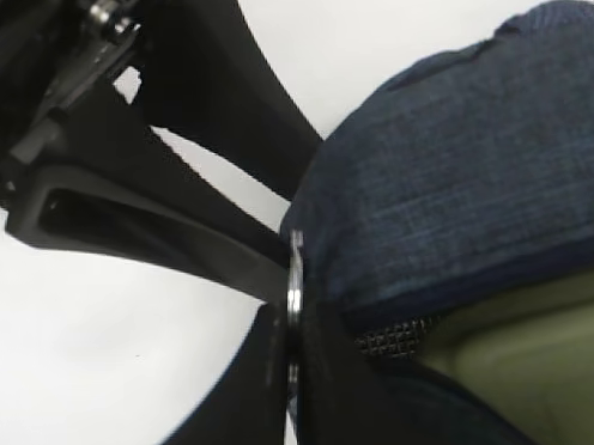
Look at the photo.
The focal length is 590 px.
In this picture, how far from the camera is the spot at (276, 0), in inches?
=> It's roughly 20.0 inches from the lens.
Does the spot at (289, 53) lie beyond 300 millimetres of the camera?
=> yes
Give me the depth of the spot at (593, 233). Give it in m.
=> That's 0.129 metres.
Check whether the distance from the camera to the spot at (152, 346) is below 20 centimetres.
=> no
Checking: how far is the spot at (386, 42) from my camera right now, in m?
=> Approximately 0.461 metres.
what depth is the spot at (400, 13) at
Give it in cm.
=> It's 48.1 centimetres away.
